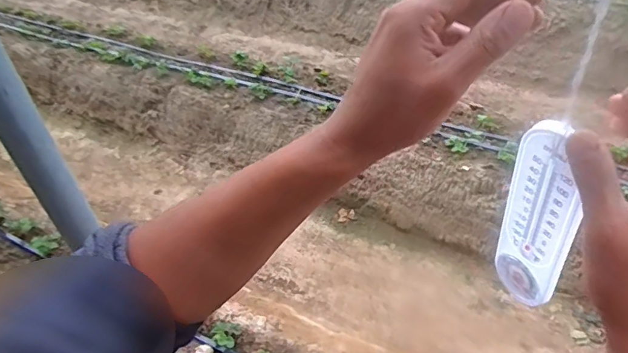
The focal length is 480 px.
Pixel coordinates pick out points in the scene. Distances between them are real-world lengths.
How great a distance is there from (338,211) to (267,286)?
54.0cm

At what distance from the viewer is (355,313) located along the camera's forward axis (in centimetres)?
207.1

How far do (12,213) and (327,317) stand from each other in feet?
4.689

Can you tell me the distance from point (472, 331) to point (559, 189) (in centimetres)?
177.8

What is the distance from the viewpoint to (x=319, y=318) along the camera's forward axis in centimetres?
205.0

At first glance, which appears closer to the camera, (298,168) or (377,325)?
(298,168)

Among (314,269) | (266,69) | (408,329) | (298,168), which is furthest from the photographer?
(266,69)

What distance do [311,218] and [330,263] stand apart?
23.2 centimetres

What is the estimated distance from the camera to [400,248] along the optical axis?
90.94 inches

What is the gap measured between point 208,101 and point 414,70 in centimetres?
261.3

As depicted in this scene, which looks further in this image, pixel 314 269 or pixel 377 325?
pixel 314 269

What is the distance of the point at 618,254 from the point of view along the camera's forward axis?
11.64 inches

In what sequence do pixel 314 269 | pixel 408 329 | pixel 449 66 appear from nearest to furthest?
pixel 449 66
pixel 408 329
pixel 314 269

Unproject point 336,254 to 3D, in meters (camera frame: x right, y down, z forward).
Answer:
(0.105, 0.366, 2.284)

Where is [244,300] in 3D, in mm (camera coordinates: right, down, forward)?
(-270, 481, 1898)

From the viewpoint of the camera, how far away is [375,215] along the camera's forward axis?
2.404 meters

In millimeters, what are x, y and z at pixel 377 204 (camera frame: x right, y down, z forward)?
(313, 139, 2381)

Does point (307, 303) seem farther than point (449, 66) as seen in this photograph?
Yes

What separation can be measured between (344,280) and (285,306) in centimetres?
30.1

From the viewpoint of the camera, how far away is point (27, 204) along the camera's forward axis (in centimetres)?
216.5

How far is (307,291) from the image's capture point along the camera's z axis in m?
2.165

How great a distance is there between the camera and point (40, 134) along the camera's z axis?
2.197ft

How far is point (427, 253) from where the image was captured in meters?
2.268
